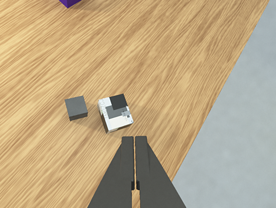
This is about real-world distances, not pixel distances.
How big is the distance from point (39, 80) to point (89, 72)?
99mm

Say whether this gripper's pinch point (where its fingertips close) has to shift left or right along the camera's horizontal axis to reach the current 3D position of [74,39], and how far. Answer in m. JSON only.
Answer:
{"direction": "left", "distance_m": 0.142}

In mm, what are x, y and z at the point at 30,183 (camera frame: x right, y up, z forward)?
(-183, -134, 316)

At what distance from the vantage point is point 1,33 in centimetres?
37.9

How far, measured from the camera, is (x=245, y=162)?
146.2 cm

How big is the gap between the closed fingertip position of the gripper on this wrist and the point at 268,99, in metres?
2.028

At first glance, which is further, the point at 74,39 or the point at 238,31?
the point at 238,31

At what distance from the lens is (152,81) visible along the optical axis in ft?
1.458

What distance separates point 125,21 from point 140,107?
22.8cm

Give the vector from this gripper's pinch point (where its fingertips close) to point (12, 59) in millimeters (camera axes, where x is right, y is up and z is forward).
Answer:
(-246, 110, 255)

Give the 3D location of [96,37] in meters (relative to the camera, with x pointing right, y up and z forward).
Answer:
(-0.097, 0.156, 0.439)

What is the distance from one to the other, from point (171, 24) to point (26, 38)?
1.173ft

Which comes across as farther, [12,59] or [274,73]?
[274,73]

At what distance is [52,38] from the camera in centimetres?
40.7

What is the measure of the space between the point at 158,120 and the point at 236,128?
1.363 metres

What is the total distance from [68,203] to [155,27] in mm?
445

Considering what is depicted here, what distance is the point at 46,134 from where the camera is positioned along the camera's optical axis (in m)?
0.346

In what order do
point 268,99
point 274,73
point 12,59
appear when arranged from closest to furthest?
point 12,59 < point 268,99 < point 274,73

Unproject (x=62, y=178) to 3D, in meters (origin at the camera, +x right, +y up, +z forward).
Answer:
(-0.134, -0.133, 0.332)

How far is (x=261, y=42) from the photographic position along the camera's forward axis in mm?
1965

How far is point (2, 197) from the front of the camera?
0.300 metres

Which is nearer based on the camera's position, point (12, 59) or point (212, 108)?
point (12, 59)

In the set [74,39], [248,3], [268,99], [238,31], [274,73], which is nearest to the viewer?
[74,39]

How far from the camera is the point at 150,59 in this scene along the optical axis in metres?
0.462

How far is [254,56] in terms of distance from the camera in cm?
186.8

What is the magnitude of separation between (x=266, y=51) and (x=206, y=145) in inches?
51.43
